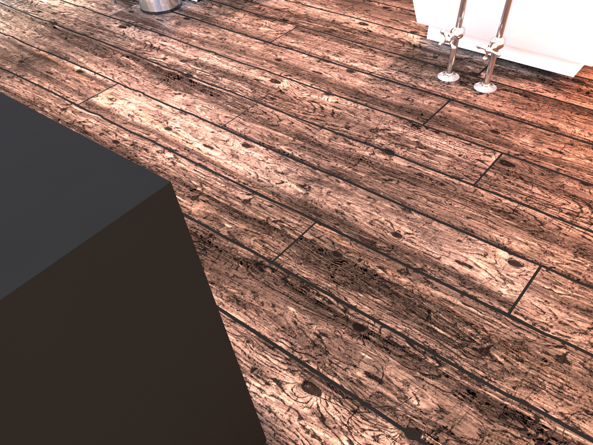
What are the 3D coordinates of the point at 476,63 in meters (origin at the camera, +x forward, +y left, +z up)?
(2.15, -0.76, 0.75)

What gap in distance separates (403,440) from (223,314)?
0.54 meters

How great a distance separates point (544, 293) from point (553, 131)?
2.44 feet

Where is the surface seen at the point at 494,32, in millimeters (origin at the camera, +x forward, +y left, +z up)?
(2027, -781, 830)

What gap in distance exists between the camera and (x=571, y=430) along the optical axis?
1105 millimetres

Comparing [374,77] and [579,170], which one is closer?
[579,170]

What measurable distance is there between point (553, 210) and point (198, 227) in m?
1.07

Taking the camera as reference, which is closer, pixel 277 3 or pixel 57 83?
pixel 57 83

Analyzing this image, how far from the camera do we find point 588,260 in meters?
1.40

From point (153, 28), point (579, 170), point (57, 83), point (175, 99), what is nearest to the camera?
point (579, 170)

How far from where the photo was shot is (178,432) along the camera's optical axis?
75 centimetres

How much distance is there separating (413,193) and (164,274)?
1.22 metres

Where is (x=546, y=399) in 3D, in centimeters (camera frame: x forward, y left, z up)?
(115, -56, -35)

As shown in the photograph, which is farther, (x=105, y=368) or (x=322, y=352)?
(x=322, y=352)

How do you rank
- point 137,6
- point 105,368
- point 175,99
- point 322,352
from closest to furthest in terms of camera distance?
point 105,368 < point 322,352 < point 175,99 < point 137,6

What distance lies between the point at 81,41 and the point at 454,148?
1865 millimetres

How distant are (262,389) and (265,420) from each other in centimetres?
8

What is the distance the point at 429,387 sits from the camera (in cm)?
119

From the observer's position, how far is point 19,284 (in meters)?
0.39

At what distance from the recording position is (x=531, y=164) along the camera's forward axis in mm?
1682

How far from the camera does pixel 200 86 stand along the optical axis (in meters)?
2.14

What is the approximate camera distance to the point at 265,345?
1282 millimetres

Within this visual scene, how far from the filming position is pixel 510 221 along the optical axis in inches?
59.5
